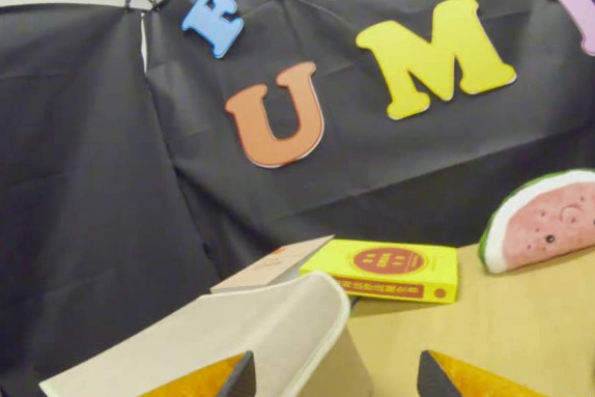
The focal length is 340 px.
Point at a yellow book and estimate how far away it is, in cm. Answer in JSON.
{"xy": [380, 270], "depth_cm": 54.3}
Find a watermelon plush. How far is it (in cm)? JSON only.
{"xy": [573, 207], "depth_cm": 46.6}
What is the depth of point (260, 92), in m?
0.977
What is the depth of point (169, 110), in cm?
104.9
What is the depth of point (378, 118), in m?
0.881
